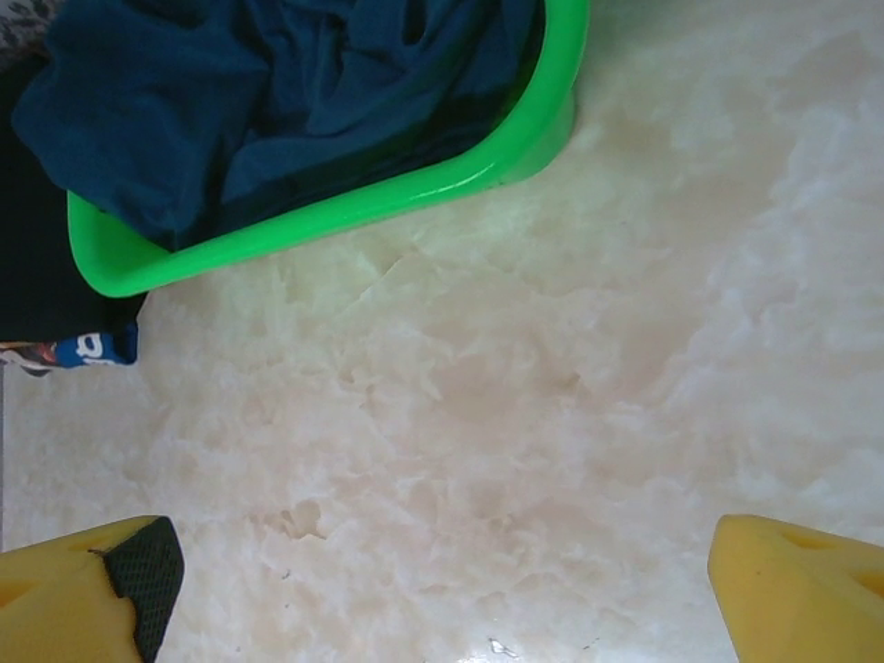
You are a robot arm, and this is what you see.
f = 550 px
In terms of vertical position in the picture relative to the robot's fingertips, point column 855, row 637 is further down.
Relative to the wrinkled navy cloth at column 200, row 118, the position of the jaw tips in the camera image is lower.
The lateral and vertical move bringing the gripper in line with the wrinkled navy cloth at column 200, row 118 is 169 mm left and 46 mm up.
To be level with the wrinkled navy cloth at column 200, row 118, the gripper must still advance 340 mm.
